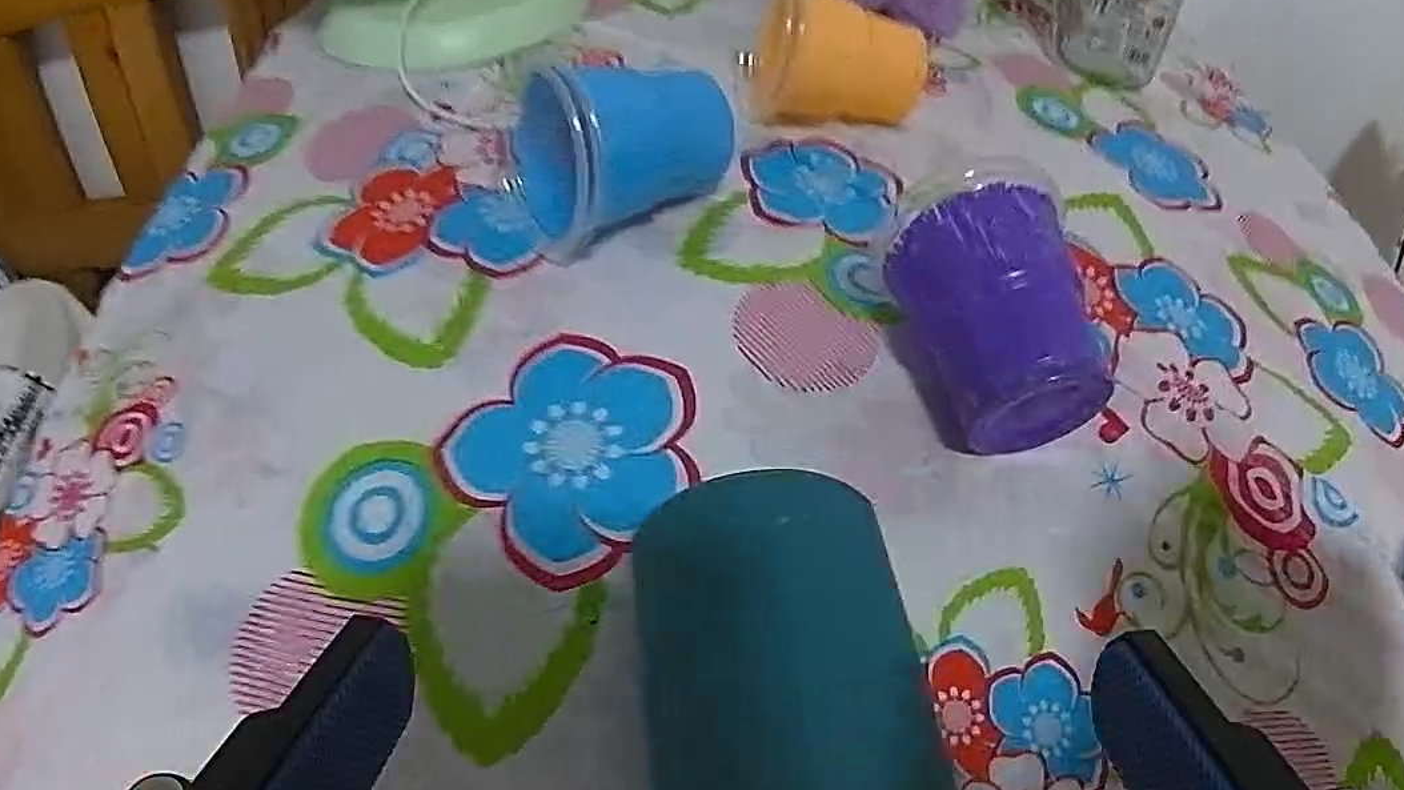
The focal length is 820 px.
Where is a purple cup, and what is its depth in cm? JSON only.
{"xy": [993, 319], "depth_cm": 24.9}
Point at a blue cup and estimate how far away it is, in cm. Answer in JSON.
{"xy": [620, 152], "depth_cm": 28.5}
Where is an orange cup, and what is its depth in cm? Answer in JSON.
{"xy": [839, 65], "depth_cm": 36.2}
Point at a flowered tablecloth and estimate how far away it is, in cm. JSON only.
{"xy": [207, 525], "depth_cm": 22.0}
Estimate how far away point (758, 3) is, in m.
0.503
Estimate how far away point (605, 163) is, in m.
0.282
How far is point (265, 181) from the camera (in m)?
0.335
